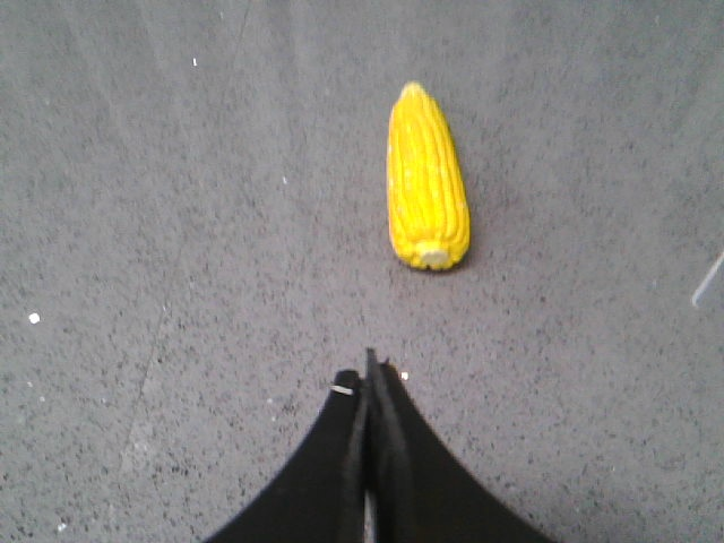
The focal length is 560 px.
To grasp the corn, the gripper must open about 1.9in.
